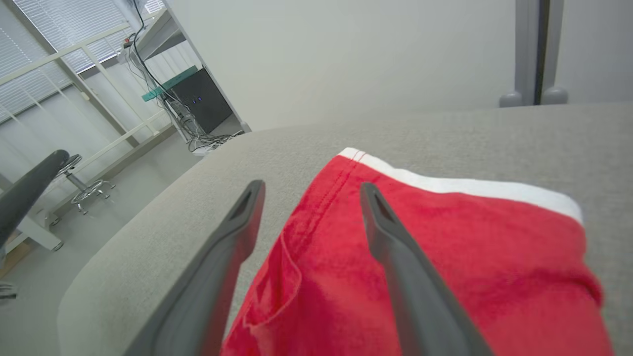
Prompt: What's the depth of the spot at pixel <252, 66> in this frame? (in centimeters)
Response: Around 85cm.

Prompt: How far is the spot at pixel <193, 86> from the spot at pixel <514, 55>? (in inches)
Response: Somewhere around 87in.

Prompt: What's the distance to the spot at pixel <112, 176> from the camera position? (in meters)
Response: 2.48m.

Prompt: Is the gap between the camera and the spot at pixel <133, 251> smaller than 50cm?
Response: Yes

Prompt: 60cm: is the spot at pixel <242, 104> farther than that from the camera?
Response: Yes

